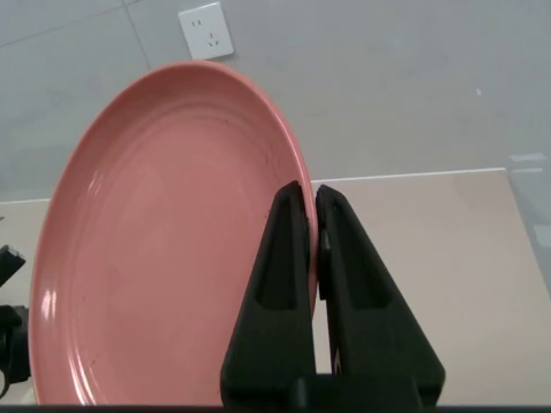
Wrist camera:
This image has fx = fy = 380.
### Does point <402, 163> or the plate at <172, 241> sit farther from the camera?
Point <402, 163>

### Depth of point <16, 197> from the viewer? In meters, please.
1.125 meters

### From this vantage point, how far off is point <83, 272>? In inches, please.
7.8 inches

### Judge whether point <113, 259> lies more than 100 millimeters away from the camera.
Yes

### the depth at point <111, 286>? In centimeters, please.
18.9 centimeters

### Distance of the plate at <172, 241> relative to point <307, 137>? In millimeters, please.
570 millimeters

